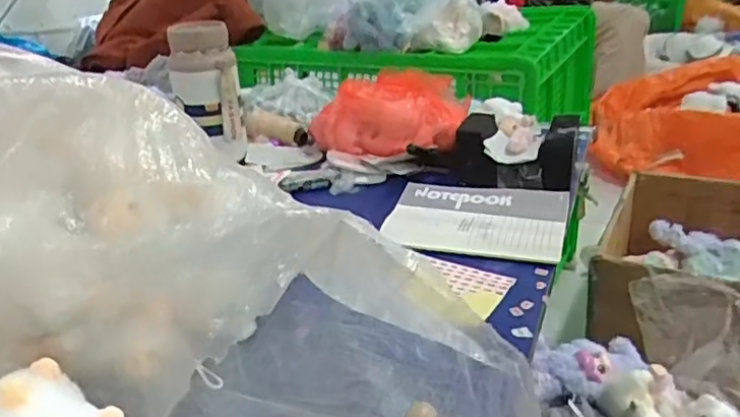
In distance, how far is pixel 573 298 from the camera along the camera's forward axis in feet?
5.189

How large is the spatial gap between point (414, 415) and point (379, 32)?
776 millimetres

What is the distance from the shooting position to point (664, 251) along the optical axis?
1432mm

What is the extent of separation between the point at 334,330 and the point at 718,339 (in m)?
0.510

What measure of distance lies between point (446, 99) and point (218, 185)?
53.6cm

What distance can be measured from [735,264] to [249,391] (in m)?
1.172

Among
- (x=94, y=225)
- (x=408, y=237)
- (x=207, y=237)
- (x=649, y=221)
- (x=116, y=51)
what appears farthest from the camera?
(x=649, y=221)

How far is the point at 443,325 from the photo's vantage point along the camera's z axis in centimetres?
45.0

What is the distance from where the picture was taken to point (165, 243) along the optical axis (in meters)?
0.422

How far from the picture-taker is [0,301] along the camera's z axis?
1.371ft

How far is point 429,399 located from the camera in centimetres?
48.7

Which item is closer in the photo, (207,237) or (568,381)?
(207,237)

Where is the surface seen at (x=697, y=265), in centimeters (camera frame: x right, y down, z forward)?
(68.0, 11.9, 133.3)

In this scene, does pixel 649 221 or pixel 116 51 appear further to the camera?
pixel 649 221

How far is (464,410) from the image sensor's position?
0.471m

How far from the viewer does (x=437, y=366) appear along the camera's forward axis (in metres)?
0.507

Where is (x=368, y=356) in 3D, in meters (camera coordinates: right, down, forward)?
(-0.001, 0.119, 0.517)

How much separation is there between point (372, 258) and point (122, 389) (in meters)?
0.209

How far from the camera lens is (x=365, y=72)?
1.173 meters

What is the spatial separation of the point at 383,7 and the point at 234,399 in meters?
0.787

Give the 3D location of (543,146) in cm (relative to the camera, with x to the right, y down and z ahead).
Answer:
(21.8, -7.7, 80.7)

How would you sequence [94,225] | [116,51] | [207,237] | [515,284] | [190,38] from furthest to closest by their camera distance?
[116,51] > [190,38] > [515,284] > [94,225] > [207,237]

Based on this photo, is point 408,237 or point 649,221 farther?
point 649,221
